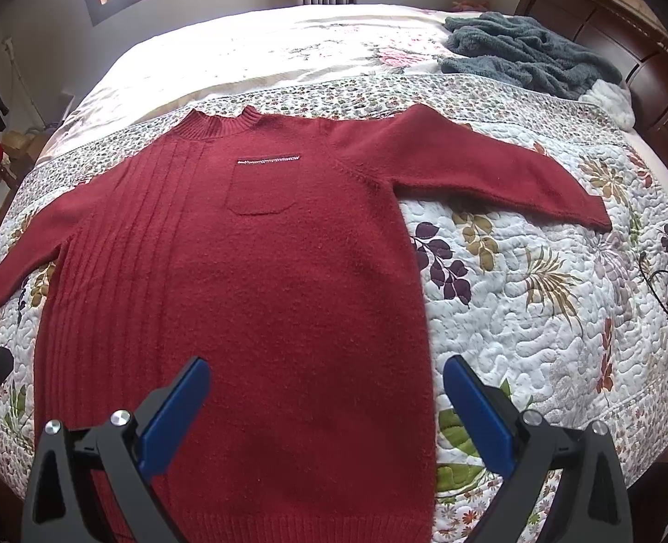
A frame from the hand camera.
1. Depth order question: does the spot at <503, 122> come after the spot at <378, 235> going away from the camera? True or false?
true
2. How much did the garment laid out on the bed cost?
The photo doesn't show what the garment cost, so I can't tell.
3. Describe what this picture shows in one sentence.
A red knitted sweater is spread out on a bed with a floral quilt, with two blue-padded gripper fingers in the foreground.
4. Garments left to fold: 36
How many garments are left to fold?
There are 36 garments left to fold.
5. What distance is the chest pocket at <260, 192> from the camera at in cm? Reply in plain English.
Somewhere near 31.5 cm.
6. What is the depth value of the floral quilt at <533, 301> in cm? Reply in plain English.
24.4 cm, roughly.
7. So how far away from us is the spot at <450, 447> in this picture in cm? Reply in plain English.
It's about 18.8 cm away.
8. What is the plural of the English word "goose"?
Geese
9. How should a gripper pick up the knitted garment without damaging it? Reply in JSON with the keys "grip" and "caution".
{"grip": "pinch a fold of the fabric gently and lift slowly", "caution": "avoid snagging or stretching the knit"}
